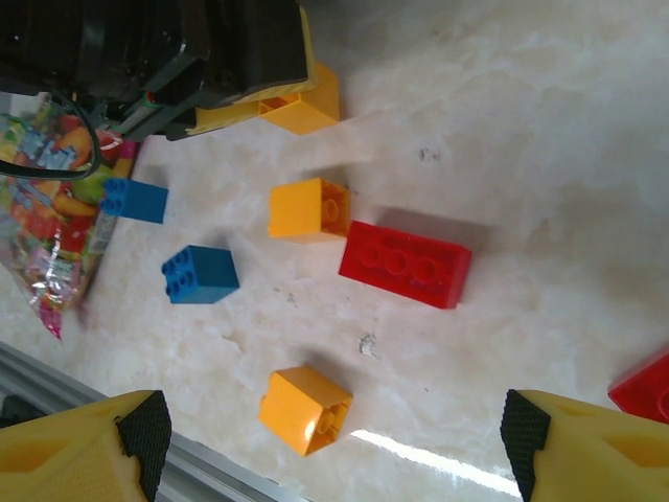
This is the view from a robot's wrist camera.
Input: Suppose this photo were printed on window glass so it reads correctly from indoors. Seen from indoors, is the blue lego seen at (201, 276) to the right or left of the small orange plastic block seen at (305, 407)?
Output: Left.
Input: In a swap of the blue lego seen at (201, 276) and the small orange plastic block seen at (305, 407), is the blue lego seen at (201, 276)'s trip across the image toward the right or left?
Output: Right.
